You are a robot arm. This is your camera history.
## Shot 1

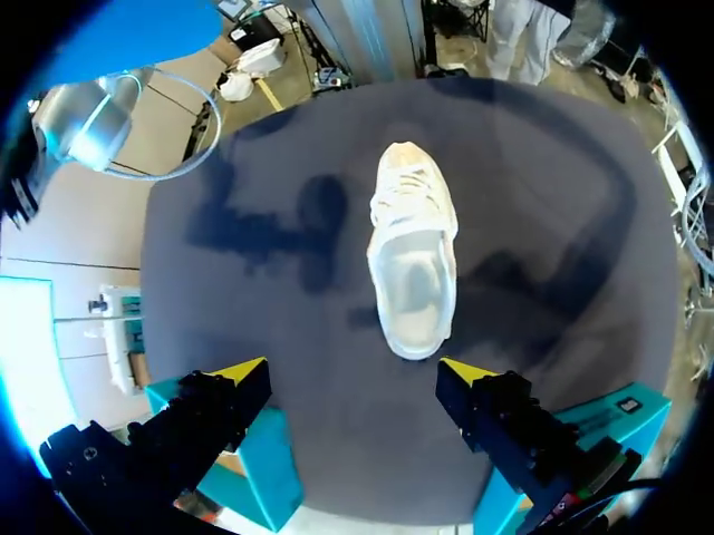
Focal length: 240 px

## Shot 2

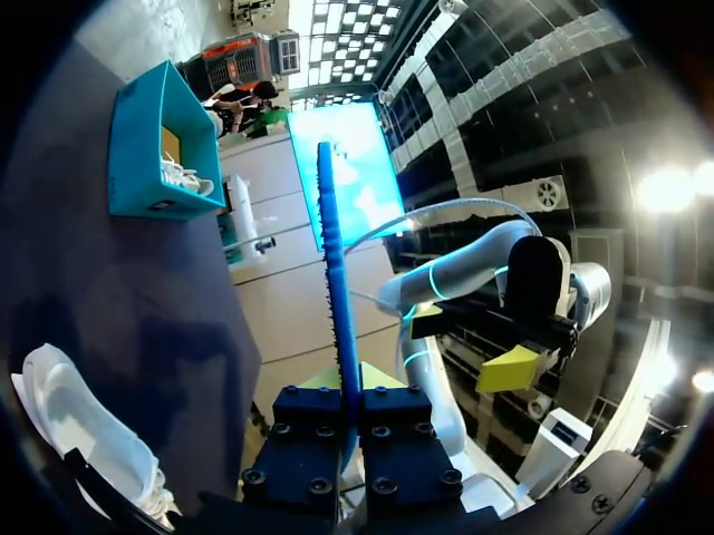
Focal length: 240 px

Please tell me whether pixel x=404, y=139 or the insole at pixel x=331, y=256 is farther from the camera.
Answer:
pixel x=404, y=139
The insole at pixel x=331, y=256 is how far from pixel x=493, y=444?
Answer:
about 7933 mm
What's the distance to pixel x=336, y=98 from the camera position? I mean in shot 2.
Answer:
about 5947 mm
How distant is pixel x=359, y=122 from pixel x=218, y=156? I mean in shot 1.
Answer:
about 379 mm
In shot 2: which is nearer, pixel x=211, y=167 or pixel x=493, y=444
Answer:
pixel x=211, y=167
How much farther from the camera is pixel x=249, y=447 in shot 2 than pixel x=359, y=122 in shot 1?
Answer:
1275 mm
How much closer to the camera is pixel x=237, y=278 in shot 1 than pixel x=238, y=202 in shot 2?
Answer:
1248 mm
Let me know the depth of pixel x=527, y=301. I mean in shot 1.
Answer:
about 276 mm
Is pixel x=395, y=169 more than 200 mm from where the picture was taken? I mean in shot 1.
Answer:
yes
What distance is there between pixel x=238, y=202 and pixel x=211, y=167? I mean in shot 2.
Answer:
about 1247 mm
